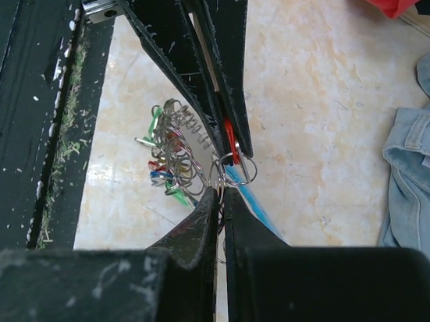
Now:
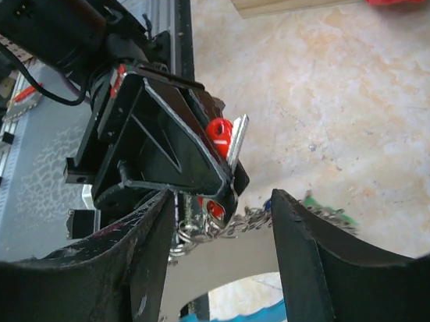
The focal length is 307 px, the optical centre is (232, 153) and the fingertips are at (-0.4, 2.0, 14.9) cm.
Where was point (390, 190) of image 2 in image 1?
[297, 163]
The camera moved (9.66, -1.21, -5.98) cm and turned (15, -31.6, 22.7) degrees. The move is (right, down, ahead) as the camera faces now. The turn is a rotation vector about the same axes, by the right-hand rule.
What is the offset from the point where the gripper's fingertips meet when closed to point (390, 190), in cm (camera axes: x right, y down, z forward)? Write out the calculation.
In image 1: (297, 163)
Lens distortion: small
Without the rotation = (297, 163) rotated by (-15, 31.6, -22.7) degrees = (545, 184)
Shift in x = 545 - 390 = 155 px
Pixels from centre = 545 - 232 = 313 px
Depth = (focal length · move right - pixels from centre · move ahead) / shift = (307 · 9.66 - 313 · (-5.98)) / 155 = (2965.62 - (-1871.74)) / 155 = 4837.36 / 155 = 31.2 cm
Right of the camera = (x - centre x) · depth / focal length = (390 - 232) · 31.2 / 307 = 16.1 cm
Down from the camera = (y - centre y) · depth / focal length = (190 - 153) · 31.2 / 307 = 3.8 cm
From the fingertips = (right, down, depth) - fingertips = (16.1, 3.8, 31.2) - (-0.4, 2.0, 14.9) = (16.5, 1.8, 16.3) cm
Between the fingers? no
